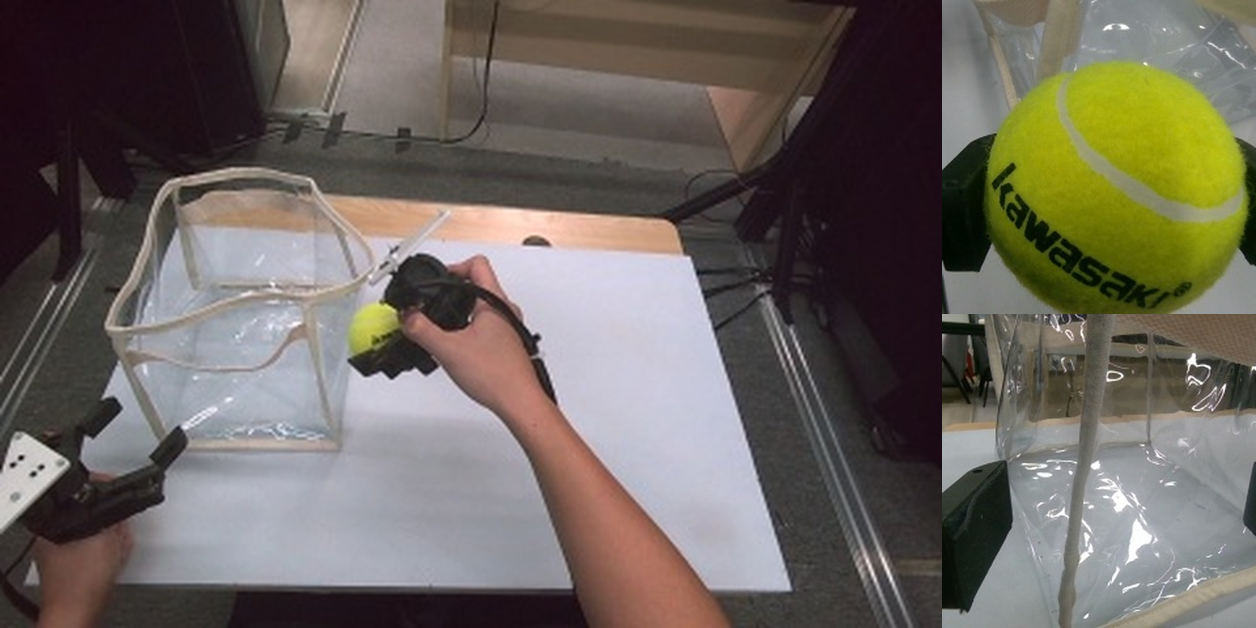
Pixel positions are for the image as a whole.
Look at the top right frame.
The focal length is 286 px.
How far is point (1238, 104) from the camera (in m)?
0.271
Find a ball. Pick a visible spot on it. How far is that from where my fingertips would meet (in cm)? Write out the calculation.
Where the fingertips would meet: at (1106, 173), depth: about 11.2 cm
Ball: at (1115, 190), depth: about 5.5 cm
Ahead = object depth - fingertip depth = 5.5 - 11.2 = -5.7 cm
Right of the fingertips: about -0.3 cm
Down from the fingertips: about 0.0 cm
Distance = sqrt(ahead^2 + right^2 + down^2) = sqrt((-5.7)^2 + (-0.3)^2 + 0.0^2) = 5.7 cm
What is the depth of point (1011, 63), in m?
0.316
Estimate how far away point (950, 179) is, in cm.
7.4
